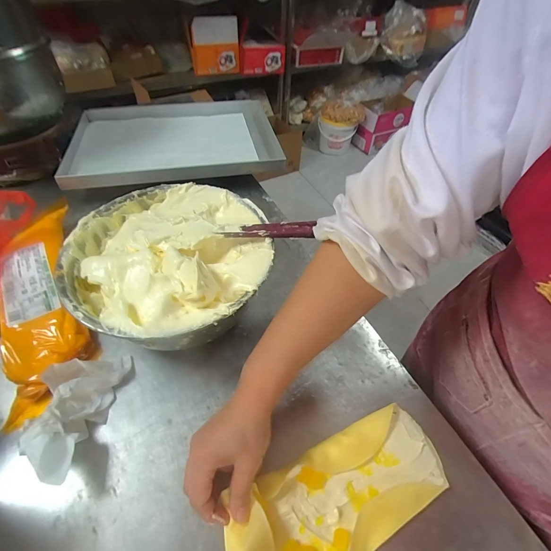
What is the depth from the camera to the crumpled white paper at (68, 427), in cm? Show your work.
Edges: (100, 359), (40, 481)
True size parallel to the image plane ≈ 15.5 cm
Size in the image = √((100 − 40)² + (481 − 359)²) = 136 px
Focal length ≈ 320 px
Depth = focal length × true size ÷ size in the image = 320 × 15.5 ÷ 136 = 36.5 cm
